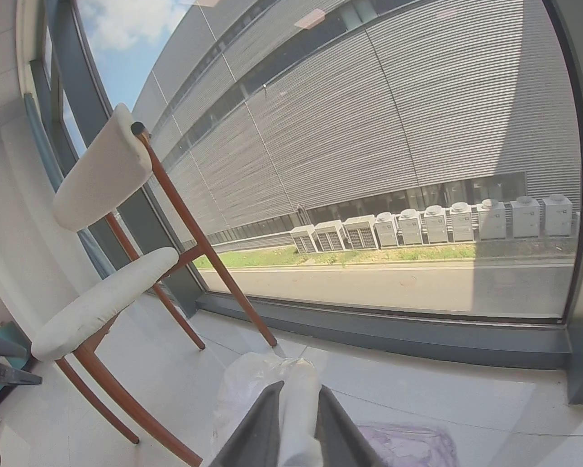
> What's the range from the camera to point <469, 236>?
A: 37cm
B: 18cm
A
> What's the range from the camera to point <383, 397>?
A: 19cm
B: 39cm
B
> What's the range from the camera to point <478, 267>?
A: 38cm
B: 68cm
A
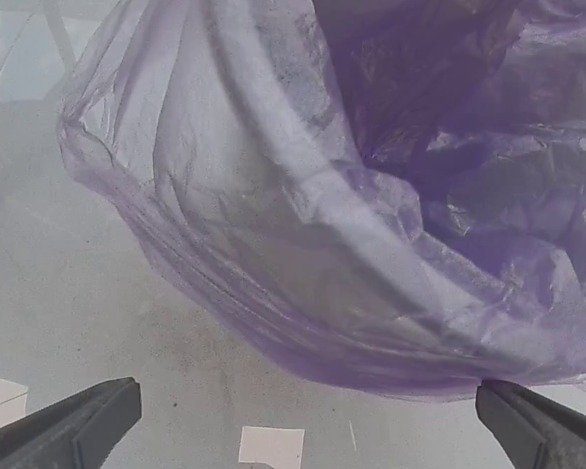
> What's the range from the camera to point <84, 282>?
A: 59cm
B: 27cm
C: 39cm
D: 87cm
B
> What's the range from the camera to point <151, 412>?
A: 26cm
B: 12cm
A
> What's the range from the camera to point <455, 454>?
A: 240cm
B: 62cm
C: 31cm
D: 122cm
C
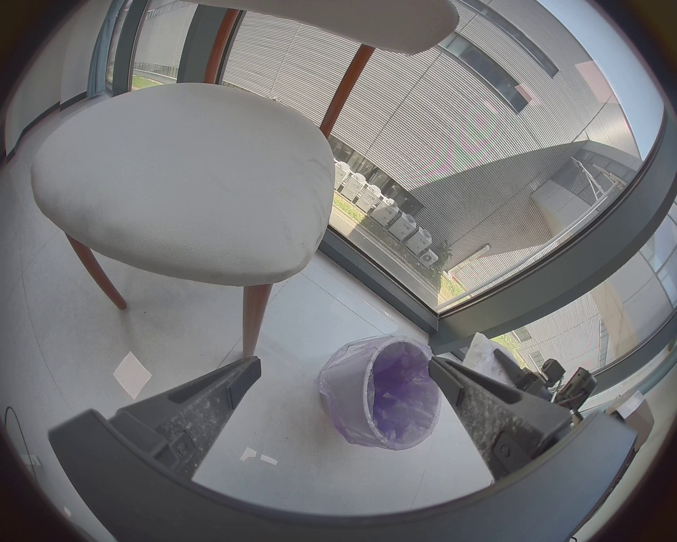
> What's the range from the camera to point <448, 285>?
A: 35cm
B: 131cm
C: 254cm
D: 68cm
D
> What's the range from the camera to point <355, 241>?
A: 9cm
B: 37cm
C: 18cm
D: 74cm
D
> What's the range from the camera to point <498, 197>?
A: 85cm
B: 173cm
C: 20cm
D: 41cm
D
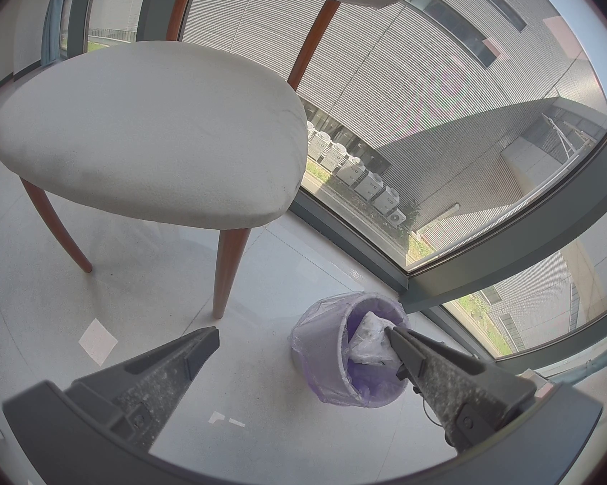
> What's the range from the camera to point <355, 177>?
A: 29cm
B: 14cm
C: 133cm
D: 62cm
D
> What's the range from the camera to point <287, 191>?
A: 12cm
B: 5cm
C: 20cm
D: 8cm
A
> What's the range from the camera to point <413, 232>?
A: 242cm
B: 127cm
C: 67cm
C
